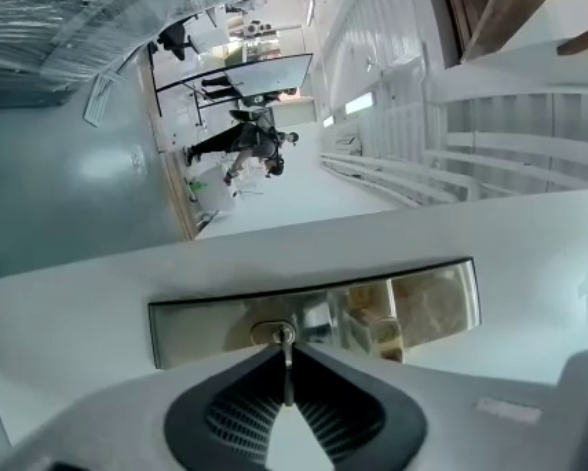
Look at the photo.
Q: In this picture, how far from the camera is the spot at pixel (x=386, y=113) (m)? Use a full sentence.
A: In this image, the depth of the spot at pixel (x=386, y=113) is roughly 2.4 meters.
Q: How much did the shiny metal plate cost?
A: Can't tell from the photo
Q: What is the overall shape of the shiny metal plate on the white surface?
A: It is a long, narrow rectangle that looks slightly curved.
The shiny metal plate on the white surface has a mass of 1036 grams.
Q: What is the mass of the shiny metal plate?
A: The shiny metal plate has a mass of 1036 grams.
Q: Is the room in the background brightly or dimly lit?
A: Brightly lit
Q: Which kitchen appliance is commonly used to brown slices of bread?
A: A toaster
